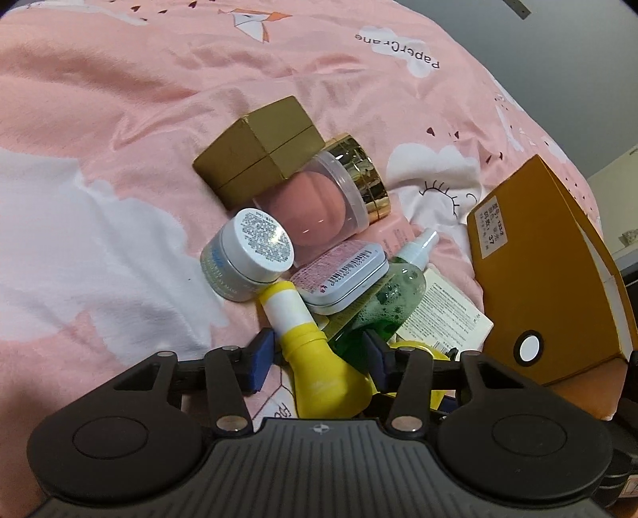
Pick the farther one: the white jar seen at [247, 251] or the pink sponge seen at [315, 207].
the pink sponge

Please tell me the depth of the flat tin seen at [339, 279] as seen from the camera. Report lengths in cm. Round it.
16 cm

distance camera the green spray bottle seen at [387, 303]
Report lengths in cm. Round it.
17 cm

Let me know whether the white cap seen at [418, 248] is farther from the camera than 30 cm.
no

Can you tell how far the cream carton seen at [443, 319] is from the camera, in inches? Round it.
7 in

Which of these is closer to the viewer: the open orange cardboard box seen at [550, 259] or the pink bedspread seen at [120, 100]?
the pink bedspread

